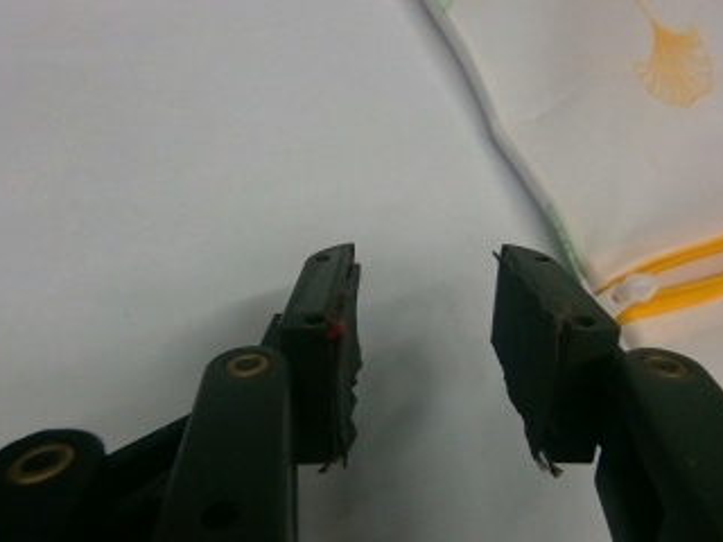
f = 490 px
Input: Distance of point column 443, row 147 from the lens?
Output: Approx. 160 millimeters.
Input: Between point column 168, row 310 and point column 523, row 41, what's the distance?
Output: Approx. 151 millimeters.
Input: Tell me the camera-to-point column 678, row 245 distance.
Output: Approx. 151 millimeters.
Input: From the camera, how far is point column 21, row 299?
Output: Approx. 124 millimeters.
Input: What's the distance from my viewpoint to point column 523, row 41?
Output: Approx. 175 millimeters.
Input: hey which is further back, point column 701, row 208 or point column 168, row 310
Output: Point column 701, row 208.
